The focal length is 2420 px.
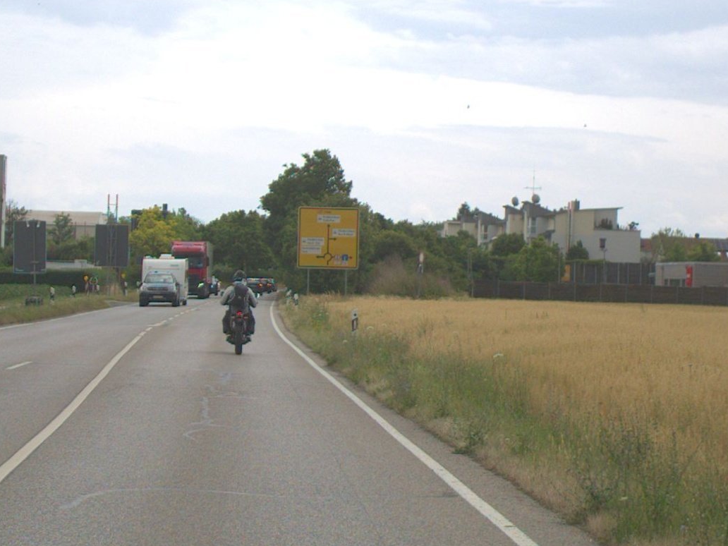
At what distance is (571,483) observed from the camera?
1875 cm

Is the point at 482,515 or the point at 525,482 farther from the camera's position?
the point at 525,482

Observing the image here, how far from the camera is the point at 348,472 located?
2070 centimetres

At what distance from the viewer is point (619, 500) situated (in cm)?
1580

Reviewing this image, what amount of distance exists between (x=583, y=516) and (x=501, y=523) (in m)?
0.68

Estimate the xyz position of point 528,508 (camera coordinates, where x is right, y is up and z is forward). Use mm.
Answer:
(1204, -1707, 17730)

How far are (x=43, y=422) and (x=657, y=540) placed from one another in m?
13.1

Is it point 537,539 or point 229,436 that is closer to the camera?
point 537,539

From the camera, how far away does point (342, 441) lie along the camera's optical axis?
2510cm

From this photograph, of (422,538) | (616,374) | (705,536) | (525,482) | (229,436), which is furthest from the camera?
(616,374)

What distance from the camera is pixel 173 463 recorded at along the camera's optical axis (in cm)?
2131

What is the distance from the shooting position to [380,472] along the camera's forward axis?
20.7 metres

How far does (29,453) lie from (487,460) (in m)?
4.26

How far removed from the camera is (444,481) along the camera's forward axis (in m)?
20.0

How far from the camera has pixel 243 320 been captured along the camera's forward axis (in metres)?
50.7

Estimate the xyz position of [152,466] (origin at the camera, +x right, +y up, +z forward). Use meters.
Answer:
(-1.80, -1.64, 20.54)

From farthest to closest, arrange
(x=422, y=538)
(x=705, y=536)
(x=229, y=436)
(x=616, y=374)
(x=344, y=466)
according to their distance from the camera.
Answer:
(x=616, y=374) > (x=229, y=436) > (x=344, y=466) > (x=422, y=538) > (x=705, y=536)

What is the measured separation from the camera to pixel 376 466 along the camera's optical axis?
21.3 metres

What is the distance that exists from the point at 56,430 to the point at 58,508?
8725 mm

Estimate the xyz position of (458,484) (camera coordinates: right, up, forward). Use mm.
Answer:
(776, -1711, 19766)

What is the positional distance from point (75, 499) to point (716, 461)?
470cm

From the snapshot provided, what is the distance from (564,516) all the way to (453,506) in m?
1.00

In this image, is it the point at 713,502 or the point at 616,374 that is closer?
the point at 713,502
